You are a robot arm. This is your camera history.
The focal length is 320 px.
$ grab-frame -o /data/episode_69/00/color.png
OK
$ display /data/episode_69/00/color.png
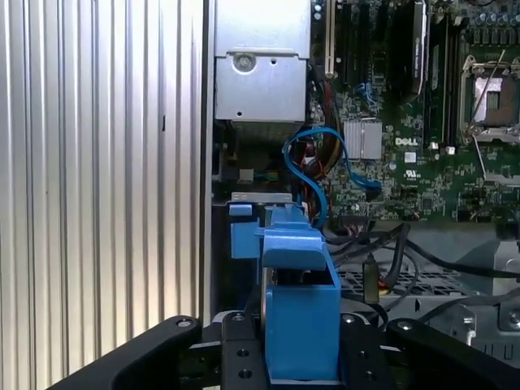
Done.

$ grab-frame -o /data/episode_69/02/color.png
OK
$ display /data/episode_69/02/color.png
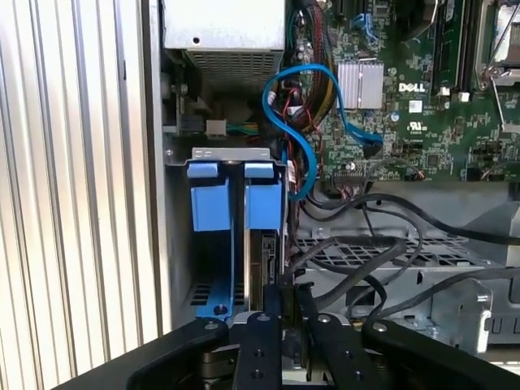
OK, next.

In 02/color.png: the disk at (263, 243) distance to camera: 19.6 centimetres
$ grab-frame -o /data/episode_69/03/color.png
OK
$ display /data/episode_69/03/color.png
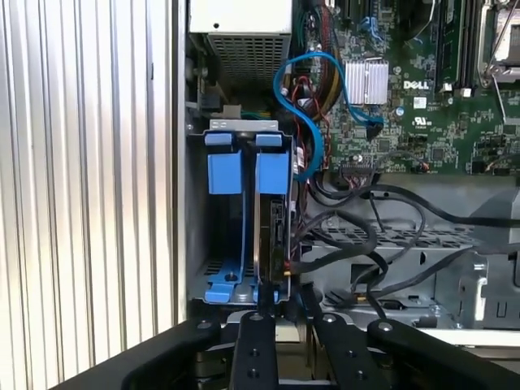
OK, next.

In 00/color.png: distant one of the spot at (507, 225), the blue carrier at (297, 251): the spot at (507, 225)
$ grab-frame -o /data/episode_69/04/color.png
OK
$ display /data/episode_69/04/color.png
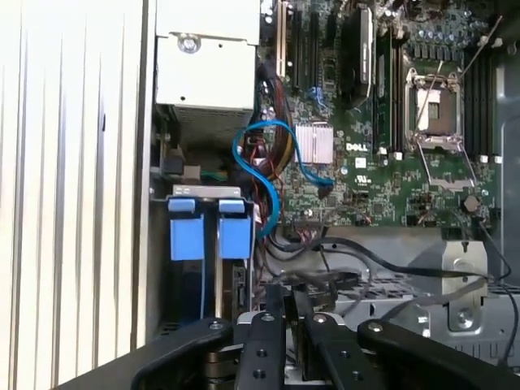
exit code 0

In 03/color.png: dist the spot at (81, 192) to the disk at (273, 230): 26.4 centimetres
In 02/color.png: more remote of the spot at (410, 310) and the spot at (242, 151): the spot at (410, 310)
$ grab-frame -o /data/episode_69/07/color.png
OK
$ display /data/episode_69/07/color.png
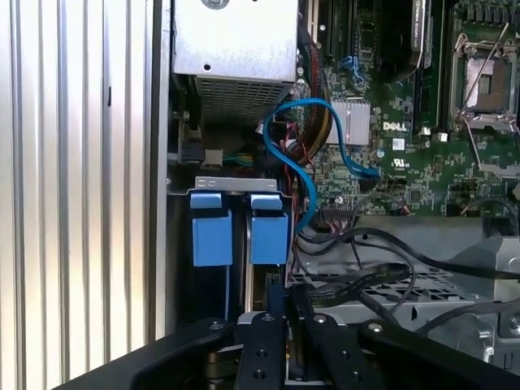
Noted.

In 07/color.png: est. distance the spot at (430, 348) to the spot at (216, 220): 11.5 centimetres
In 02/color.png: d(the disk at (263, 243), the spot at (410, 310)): 15.2 centimetres
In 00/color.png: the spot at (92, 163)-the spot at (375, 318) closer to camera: the spot at (375, 318)
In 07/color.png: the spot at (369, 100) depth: 32.4 centimetres
